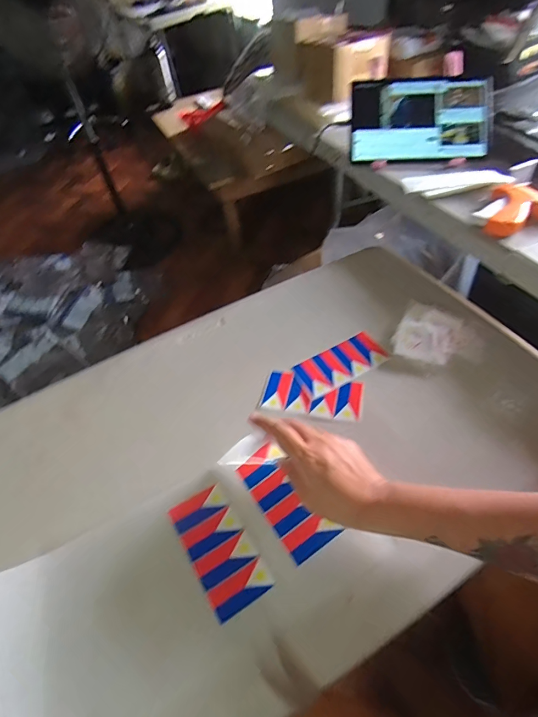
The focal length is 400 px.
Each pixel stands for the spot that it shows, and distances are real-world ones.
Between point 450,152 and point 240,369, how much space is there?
0.55 meters

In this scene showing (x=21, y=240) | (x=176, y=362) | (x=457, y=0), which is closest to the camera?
(x=176, y=362)

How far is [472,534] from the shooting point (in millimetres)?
337

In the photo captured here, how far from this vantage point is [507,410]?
0.49 metres

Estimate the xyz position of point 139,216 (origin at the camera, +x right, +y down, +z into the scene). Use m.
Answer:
(-0.569, -0.622, 1.770)

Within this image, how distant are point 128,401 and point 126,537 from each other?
0.572 ft

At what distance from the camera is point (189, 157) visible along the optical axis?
1578 mm

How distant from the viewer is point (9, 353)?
4.755 feet

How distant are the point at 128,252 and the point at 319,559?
1675mm

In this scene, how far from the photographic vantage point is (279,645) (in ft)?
1.18

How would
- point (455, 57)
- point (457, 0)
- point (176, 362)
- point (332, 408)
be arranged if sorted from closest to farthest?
point (332, 408), point (176, 362), point (455, 57), point (457, 0)

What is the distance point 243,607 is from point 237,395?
0.25 metres

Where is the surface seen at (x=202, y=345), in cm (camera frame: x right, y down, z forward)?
(-9.8, -1.9, 59.4)

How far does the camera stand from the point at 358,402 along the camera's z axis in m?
0.51

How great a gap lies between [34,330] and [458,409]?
1.48m

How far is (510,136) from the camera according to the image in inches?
28.06

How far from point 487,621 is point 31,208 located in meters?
2.59

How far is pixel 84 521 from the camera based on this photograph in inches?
17.19

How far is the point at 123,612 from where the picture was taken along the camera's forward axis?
0.40m

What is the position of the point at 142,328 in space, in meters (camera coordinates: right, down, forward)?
(-0.476, -0.113, 1.520)

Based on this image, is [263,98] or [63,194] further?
[63,194]

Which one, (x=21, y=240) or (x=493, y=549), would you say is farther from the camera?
(x=21, y=240)

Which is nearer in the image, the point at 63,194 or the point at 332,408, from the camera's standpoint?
the point at 332,408
